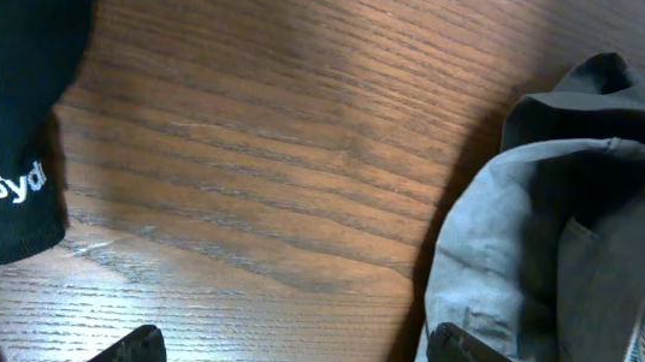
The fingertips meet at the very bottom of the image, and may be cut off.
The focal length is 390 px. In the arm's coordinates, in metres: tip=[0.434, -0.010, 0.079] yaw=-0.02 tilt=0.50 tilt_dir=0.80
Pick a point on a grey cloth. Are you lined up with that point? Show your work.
Grey cloth: at (555, 243)
Going straight down, the gripper lands at: (228, 263)
Offset right in the image ≈ 0.174 m
Offset up in the image ≈ 0.003 m
Image right, in the arm's axes = (cos(yaw), sin(yaw)) = (cos(-0.02), sin(-0.02)) = (1.000, -0.020)
Image up, in the arm's axes = (-sin(yaw), cos(yaw)) = (0.020, 1.000)
Move = offset right × image right + offset up × image up = 0.174 × (1.000, -0.020) + 0.003 × (0.020, 1.000) = (0.174, 0.000) m
Goal = tip + move = (0.434, -0.010) + (0.174, 0.000) = (0.608, -0.010) m
Distance to move = √(0.174² + 0.000²) = 0.174 m
Lined up (within 0.02 m)? 0.174 ≥ 0.02, so no
